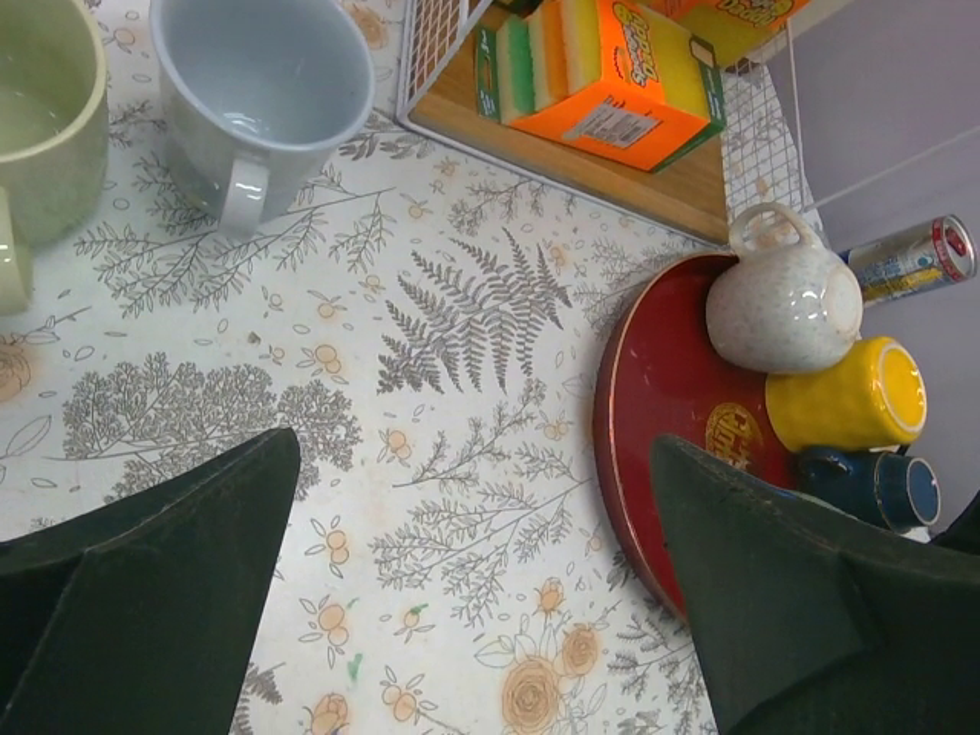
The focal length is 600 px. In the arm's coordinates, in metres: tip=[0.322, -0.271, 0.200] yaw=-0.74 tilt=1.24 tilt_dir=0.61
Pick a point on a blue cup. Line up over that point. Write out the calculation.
Blue cup: pixel (885, 489)
Spot straight below the gripper: (283, 500)
Error right in the image ≈ 0.412 m
Error up in the image ≈ 0.022 m
Image right, in the arm's axes = (cos(yaw), sin(yaw)) = (cos(-0.74), sin(-0.74)) = (0.738, -0.674)
Image up, in the arm's axes = (-sin(yaw), cos(yaw)) = (0.674, 0.738)
Move = error right · image right + error up · image up = 0.412 · (0.738, -0.674) + 0.022 · (0.674, 0.738) = (0.319, -0.261) m
New position = tip + move = (0.322, -0.271) + (0.319, -0.261) = (0.641, -0.532) m
Length of the move = √(0.319² + (-0.261)²) = 0.412 m
Lined up before the move (within 0.02 m)? 0.412 ≥ 0.02, so no
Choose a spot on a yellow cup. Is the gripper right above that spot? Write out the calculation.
Yellow cup: pixel (865, 401)
Spot straight below the gripper: (283, 500)
Error right in the image ≈ 0.382 m
Error up in the image ≈ 0.082 m
Image right, in the arm's axes = (cos(yaw), sin(yaw)) = (cos(-0.74), sin(-0.74)) = (0.738, -0.674)
Image up, in the arm's axes = (-sin(yaw), cos(yaw)) = (0.674, 0.738)
Move = error right · image right + error up · image up = 0.382 · (0.738, -0.674) + 0.082 · (0.674, 0.738) = (0.337, -0.197) m
New position = tip + move = (0.322, -0.271) + (0.337, -0.197) = (0.659, -0.468) m
Length of the move = √(0.337² + (-0.197)²) = 0.390 m
Lined up (within 0.02 m)? 0.390 ≥ 0.02, so no
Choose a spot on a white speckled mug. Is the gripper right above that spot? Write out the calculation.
White speckled mug: pixel (784, 313)
Spot straight below the gripper: (283, 500)
Error right in the image ≈ 0.302 m
Error up in the image ≈ 0.135 m
Image right, in the arm's axes = (cos(yaw), sin(yaw)) = (cos(-0.74), sin(-0.74)) = (0.738, -0.674)
Image up, in the arm's axes = (-sin(yaw), cos(yaw)) = (0.674, 0.738)
Move = error right · image right + error up · image up = 0.302 · (0.738, -0.674) + 0.135 · (0.674, 0.738) = (0.314, -0.104) m
New position = tip + move = (0.322, -0.271) + (0.314, -0.104) = (0.636, -0.375) m
Length of the move = √(0.314² + (-0.104)²) = 0.331 m
Lined up (within 0.02 m)? 0.331 ≥ 0.02, so no
